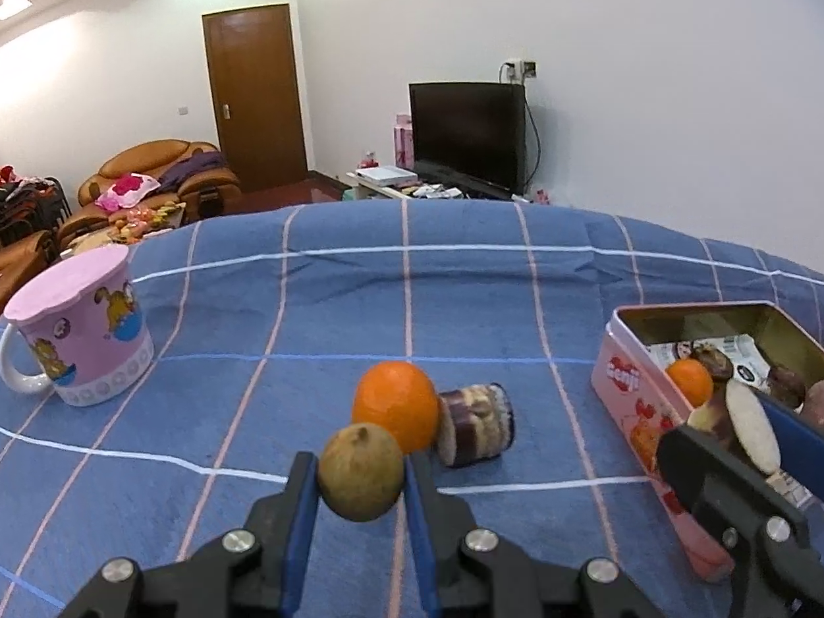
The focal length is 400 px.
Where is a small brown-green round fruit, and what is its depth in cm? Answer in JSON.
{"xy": [362, 461], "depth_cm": 10.7}
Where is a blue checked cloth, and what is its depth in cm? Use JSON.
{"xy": [267, 313], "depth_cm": 28.5}
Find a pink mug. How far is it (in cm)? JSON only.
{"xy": [80, 319], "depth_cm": 20.1}
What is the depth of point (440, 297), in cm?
26.8
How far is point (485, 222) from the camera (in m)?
0.277
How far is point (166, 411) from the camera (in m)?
0.220
